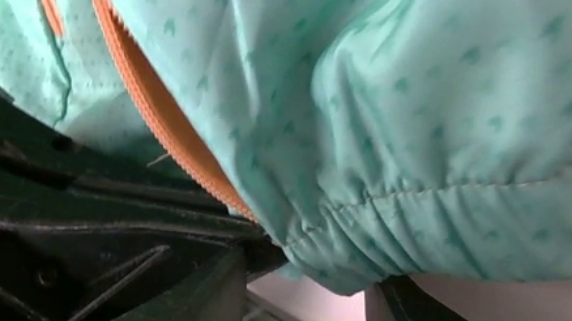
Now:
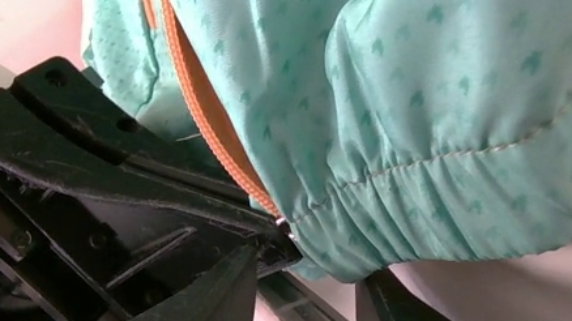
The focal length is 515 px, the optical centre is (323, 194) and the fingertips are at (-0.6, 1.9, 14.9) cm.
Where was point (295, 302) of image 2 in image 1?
[249, 314]
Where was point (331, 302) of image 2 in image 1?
[298, 315]
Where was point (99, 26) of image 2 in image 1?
out of view
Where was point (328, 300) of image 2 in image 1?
[295, 313]
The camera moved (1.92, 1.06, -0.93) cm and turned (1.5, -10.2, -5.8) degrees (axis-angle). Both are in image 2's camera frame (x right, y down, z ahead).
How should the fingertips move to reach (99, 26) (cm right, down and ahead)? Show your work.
In image 1: out of view, so can't triangulate
Depth ≈ 31.8 cm
Right of the camera ≈ -14.0 cm
Down from the camera ≈ -10.5 cm
Offset = (right, down, depth) - fingertips = (-14.0, -10.5, 31.8) - (-0.6, 1.9, 14.9) = (-13.4, -12.4, 16.9) cm
Between the fingers? no
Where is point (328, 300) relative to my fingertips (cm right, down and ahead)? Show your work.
In image 1: (295, 313)
Lens distortion: small
With the camera's turn undone = (295, 313) rotated by (-1.5, 10.2, 5.8) degrees = (374, 329)
Disparity in x = 374 - 328 = 46 px
Pixels from centre = 374 - 323 = 51 px
Depth = (focal length · move right - pixels from centre · move ahead) / disparity = (515 · 1.92 - 51 · (-0.93)) / 46 = (988.8 - (-47.43)) / 46 = 1036.23 / 46 = 22.5 cm
Right of the camera = (x - centre x) · depth / focal length = (328 - 323) · 22.5 / 515 = 0.2 cm
Down from the camera = (y - centre y) · depth / focal length = (300 - 194) · 22.5 / 515 = 4.6 cm
Offset = (right, down, depth) - fingertips = (0.2, 4.6, 22.5) - (-0.6, 1.9, 14.9) = (0.8, 2.7, 7.6) cm
Between the fingers? no
